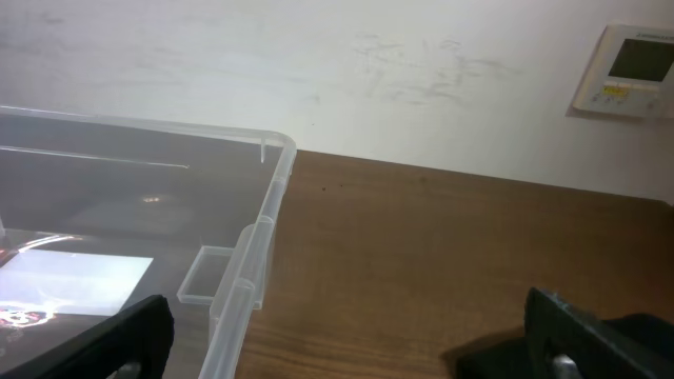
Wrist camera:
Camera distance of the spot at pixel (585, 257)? 43.5 cm
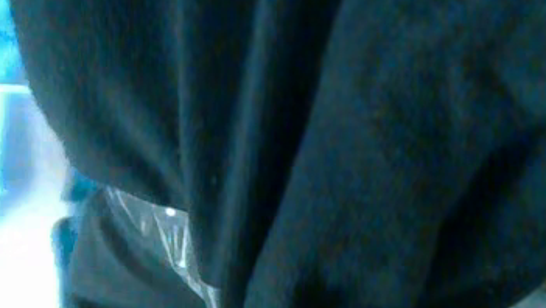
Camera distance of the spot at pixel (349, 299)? 7.5 cm
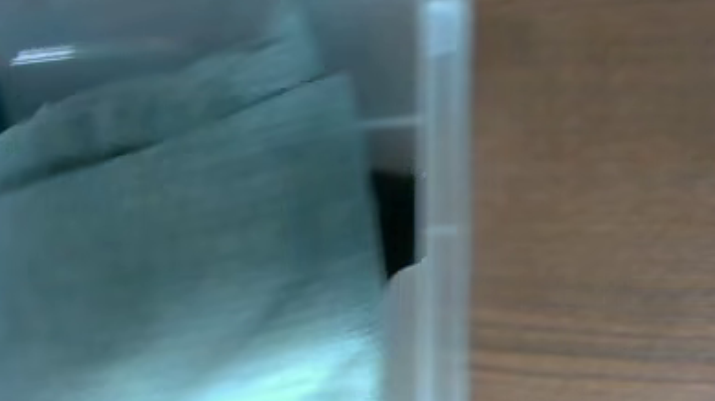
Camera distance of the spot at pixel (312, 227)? 17.2 cm
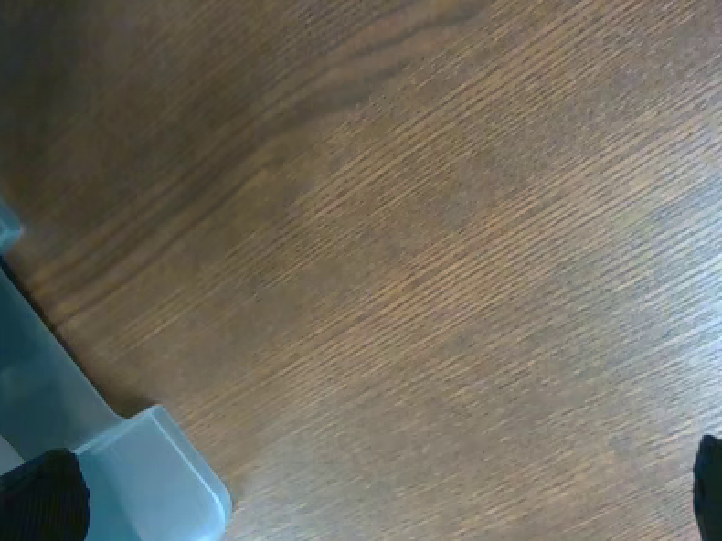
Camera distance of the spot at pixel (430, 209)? 24.0 cm
